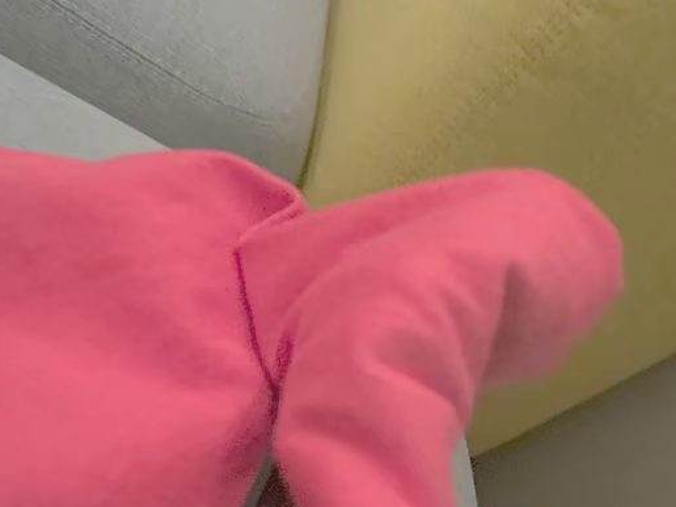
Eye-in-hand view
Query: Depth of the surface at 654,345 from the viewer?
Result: 19.0 inches.
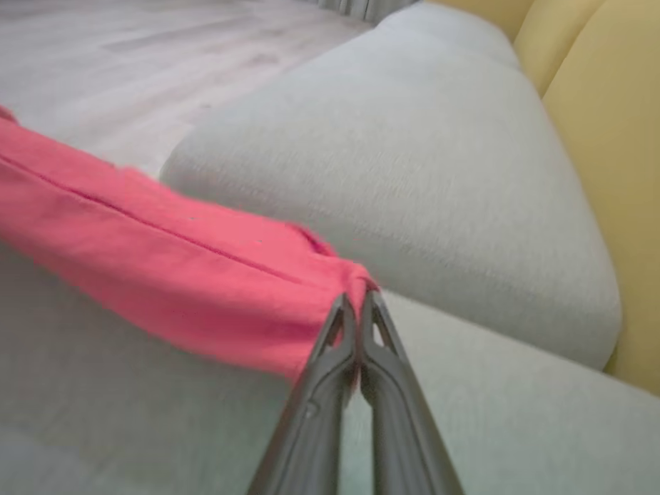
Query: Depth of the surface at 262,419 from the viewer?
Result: 6.0 inches.
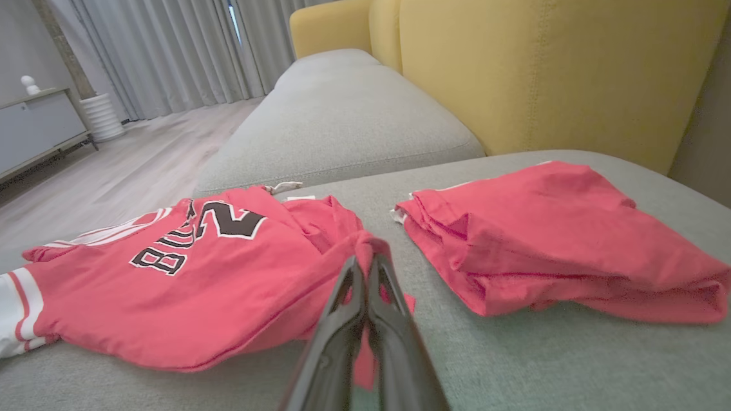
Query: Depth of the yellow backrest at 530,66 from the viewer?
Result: 19.1 inches.
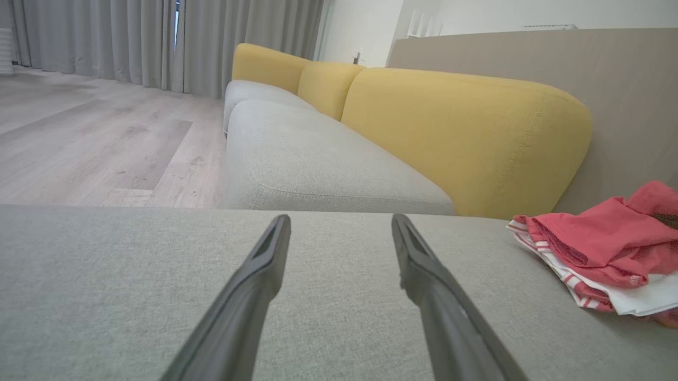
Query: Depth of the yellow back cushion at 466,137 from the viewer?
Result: 28.9 inches.
